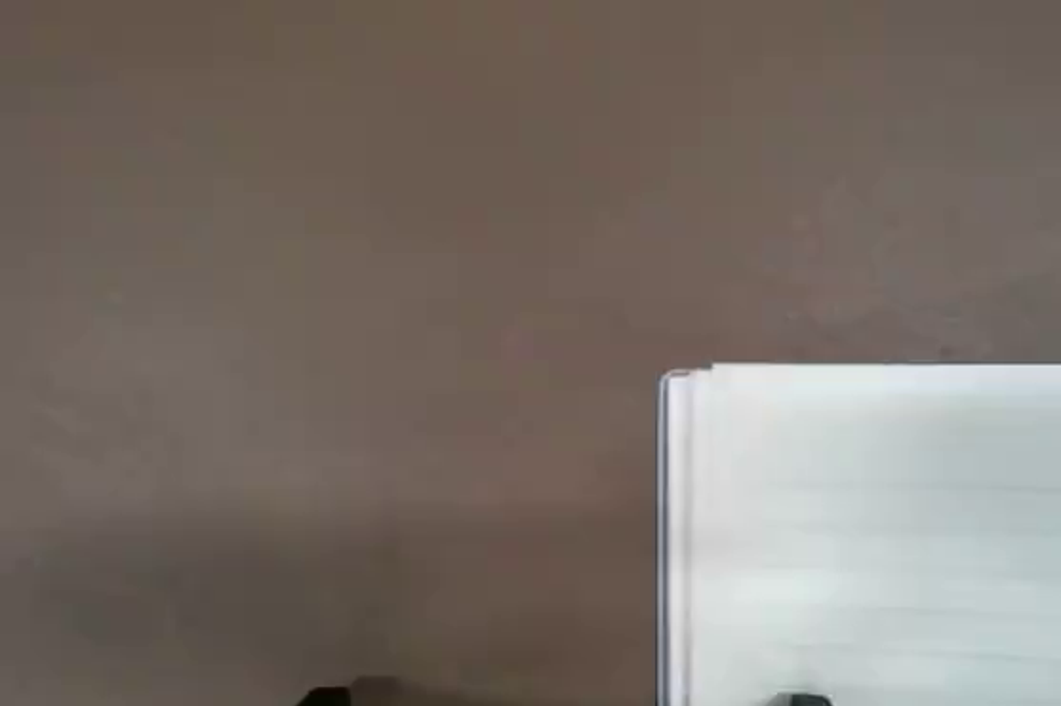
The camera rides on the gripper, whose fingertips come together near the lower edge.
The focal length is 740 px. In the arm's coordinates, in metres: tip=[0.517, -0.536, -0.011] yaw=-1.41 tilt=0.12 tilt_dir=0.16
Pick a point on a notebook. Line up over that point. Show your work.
Notebook: at (966, 554)
Where the gripper would land: (573, 700)
Gap right in the picture ~ 0.079 m
Gap up in the picture ~ 0.032 m
Picture right, in the arm's axes = (cos(yaw), sin(yaw)) = (cos(-1.41), sin(-1.41)) = (0.160, -0.987)
Picture up, in the arm's axes = (-sin(yaw), cos(yaw)) = (0.987, 0.160)
Move = gap right * picture right + gap up * picture up = 0.079 * (0.160, -0.987) + 0.032 * (0.987, 0.160) = (0.044, -0.073) m
Goal = tip + move = (0.517, -0.536) + (0.044, -0.073) = (0.561, -0.609) m
Length of the move = sqrt(0.044**2 + (-0.073)**2) = 0.085 m
Lined up already (within 0.02 m)? 0.085 >= 0.02, so no
